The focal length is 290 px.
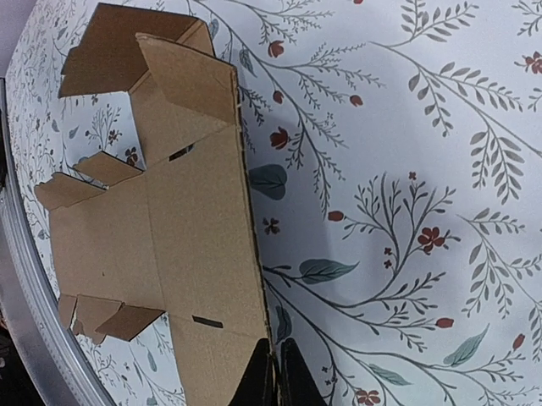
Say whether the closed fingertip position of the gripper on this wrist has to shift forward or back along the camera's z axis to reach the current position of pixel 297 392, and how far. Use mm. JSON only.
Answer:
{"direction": "back", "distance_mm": 28}

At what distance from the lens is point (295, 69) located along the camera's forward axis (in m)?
0.15

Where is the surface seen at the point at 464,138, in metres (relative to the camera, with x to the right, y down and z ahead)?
(0.094, -0.031, 0.118)

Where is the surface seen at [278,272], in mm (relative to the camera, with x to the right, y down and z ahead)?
(3, 42, 164)

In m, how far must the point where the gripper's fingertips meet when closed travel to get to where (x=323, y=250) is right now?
0.07

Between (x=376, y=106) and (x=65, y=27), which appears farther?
(x=65, y=27)

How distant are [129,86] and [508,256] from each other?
0.858 ft

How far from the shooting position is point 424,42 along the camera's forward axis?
0.12 metres

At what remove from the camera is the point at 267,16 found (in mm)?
156

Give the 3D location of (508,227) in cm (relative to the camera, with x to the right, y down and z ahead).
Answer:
(11.7, 1.3, 11.0)

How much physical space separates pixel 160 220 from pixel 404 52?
18.0 cm

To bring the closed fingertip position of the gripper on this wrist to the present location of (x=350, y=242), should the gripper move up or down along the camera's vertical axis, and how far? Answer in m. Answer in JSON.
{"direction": "up", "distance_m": 0.031}

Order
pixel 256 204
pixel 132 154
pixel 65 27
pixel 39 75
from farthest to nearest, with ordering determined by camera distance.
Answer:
pixel 39 75 → pixel 65 27 → pixel 132 154 → pixel 256 204

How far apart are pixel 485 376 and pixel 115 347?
32.8cm

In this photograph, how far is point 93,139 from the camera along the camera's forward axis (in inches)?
9.37

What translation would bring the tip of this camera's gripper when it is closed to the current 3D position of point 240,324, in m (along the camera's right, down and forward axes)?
(-0.017, 0.009, 0.041)

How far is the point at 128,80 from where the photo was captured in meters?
0.17

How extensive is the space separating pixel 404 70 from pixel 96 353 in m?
0.41

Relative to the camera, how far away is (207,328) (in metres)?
0.16

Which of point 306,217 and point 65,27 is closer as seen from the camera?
point 306,217

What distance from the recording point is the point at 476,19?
10.6 cm

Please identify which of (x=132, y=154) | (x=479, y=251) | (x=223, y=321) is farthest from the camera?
(x=132, y=154)

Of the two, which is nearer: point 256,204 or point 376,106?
point 376,106

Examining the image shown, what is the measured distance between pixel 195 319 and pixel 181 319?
1.9 centimetres

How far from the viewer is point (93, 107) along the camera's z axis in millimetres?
237

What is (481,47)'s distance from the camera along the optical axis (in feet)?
0.35

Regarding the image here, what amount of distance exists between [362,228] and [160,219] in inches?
5.08
